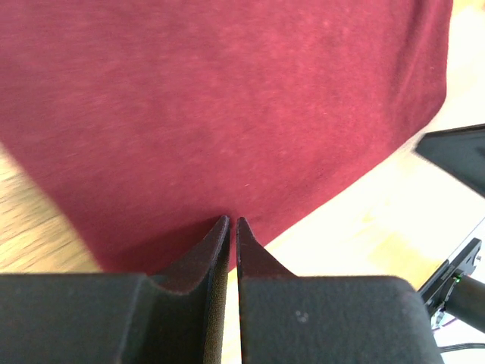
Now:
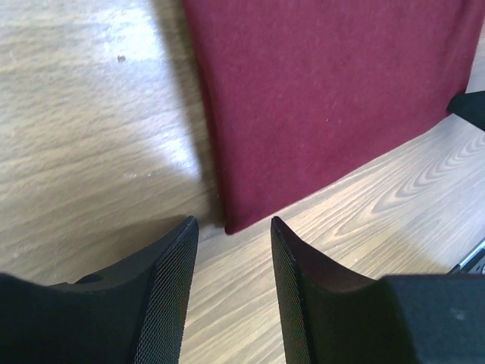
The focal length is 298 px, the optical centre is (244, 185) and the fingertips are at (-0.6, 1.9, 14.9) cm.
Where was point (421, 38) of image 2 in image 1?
[367, 62]
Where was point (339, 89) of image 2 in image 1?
[258, 147]
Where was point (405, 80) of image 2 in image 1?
[348, 112]
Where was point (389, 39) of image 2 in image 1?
[321, 74]
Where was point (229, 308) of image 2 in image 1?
out of view
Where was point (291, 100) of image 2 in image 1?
[190, 182]
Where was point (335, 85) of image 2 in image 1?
[251, 145]
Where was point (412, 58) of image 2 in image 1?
[355, 87]
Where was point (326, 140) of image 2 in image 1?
[247, 205]
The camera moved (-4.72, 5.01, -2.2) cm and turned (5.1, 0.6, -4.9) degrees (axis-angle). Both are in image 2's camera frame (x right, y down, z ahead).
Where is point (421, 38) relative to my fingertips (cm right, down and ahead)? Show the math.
Same point in image 1: (367, 62)
Lens distortion: small
Without the rotation = (367, 62) rotated by (-5.1, -0.6, 4.9) degrees = (368, 103)
Parallax in y = 103 - 38 = 65 px
Pixels from centre = 103 - 185 = -82 px
Depth = (focal length × move down - pixels from centre × move ahead) / parallax = (298 × 5.01 - (-82) × (-2.2)) / 65 = (1492.98 - 180.4) / 65 = 1312.58 / 65 = 20.2 cm
Right of the camera ≈ 12.2 cm
Down from the camera ≈ -10.1 cm
From the fingertips = (right, down, depth) - fingertips = (12.2, -10.1, 20.2) - (-0.6, 1.9, 14.9) = (12.8, -12.0, 5.3) cm
Would closing now pinch that exact spot? no
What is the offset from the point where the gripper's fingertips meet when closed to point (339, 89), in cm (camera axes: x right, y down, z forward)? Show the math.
Same point in image 1: (258, 147)
Lens distortion: small
Without the rotation = (258, 147) rotated by (-5.1, -0.6, 4.9) degrees = (257, 175)
Parallax in y = 175 - 89 = 86 px
Pixels from centre = 175 - 185 = -10 px
Depth = (focal length × move down - pixels from centre × move ahead) / parallax = (298 × 5.01 - (-10) × (-2.2)) / 86 = (1492.98 - 22) / 86 = 1470.98 / 86 = 17.1 cm
Right of the camera = (x - centre x) × depth / focal length = (339 - 244) × 17.1 / 298 = 5.5 cm
Down from the camera = (y - centre y) × depth / focal length = (89 - 185) × 17.1 / 298 = -5.5 cm
From the fingertips = (right, down, depth) - fingertips = (5.5, -5.5, 17.1) - (-0.6, 1.9, 14.9) = (6.1, -7.4, 2.2) cm
Would closing now pinch that exact spot? no
